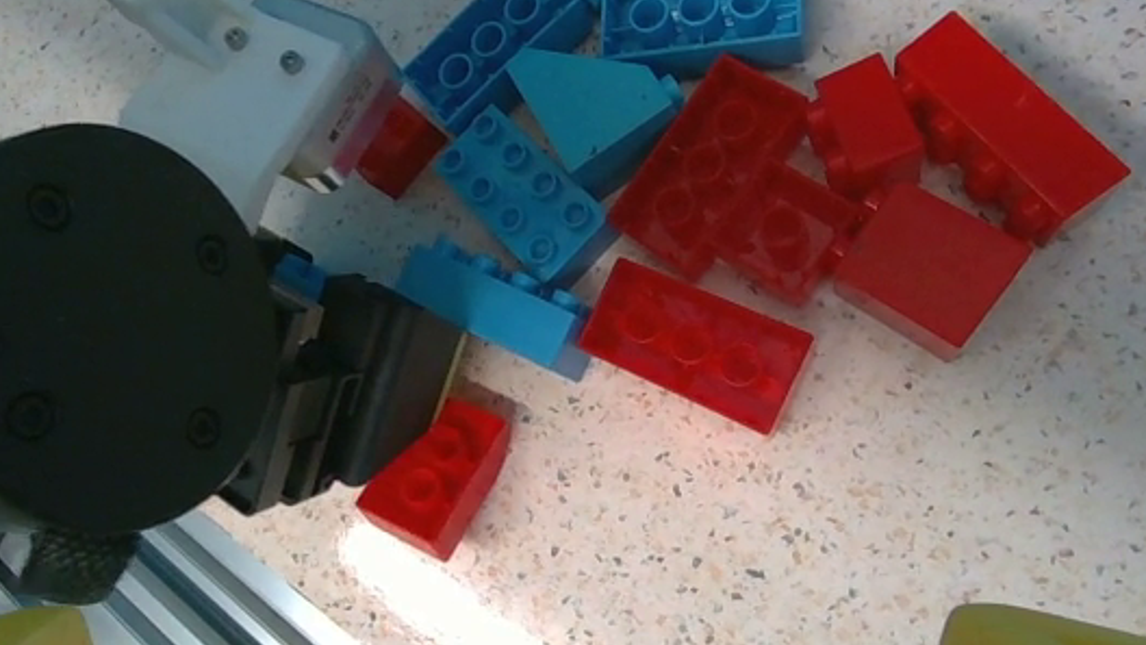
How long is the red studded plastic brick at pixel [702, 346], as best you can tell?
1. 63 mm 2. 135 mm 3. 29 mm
1

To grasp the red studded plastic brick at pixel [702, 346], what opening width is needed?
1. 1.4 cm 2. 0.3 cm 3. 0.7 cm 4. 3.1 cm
4

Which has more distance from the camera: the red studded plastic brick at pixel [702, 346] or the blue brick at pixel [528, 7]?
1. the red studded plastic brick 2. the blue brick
2

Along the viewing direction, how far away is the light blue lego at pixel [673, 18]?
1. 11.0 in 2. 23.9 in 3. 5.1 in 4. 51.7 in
1

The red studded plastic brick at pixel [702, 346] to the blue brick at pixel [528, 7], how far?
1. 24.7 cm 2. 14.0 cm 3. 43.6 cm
2

